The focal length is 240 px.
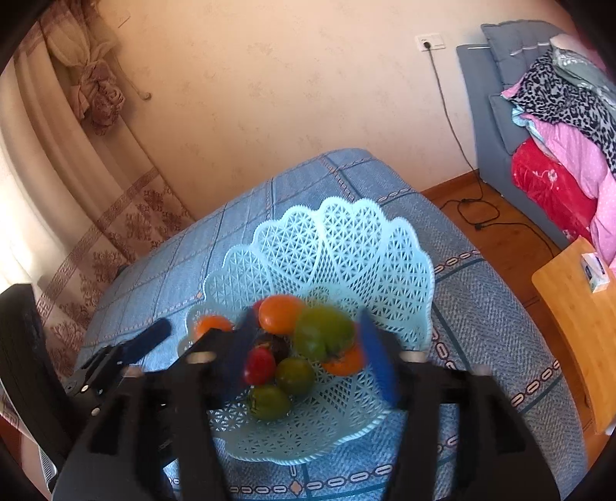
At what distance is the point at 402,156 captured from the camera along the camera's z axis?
3.679ft

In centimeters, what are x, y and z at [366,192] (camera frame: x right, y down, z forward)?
(8.2, -8.2, 30.4)

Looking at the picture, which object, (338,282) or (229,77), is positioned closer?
(338,282)

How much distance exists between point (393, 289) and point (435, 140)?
129.7cm

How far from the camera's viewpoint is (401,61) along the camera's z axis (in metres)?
0.792

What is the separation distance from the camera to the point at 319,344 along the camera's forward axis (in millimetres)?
133

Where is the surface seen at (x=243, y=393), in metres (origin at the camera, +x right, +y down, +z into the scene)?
(-0.047, 0.108, 0.155)

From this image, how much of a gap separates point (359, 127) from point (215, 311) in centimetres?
109.6

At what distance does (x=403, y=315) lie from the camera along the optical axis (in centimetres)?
13.9

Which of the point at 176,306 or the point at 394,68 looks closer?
the point at 176,306

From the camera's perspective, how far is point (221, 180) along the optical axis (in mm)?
1120

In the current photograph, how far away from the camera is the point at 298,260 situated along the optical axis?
243 millimetres

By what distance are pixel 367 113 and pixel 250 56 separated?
0.613 metres

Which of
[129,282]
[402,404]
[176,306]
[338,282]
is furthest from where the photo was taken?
[129,282]

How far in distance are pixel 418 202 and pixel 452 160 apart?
4.141 feet

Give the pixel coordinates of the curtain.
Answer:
(58, 162)

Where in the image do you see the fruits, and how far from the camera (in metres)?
[323,332], 0.134 metres

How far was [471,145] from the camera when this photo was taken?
1079mm

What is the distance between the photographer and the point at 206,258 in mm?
381
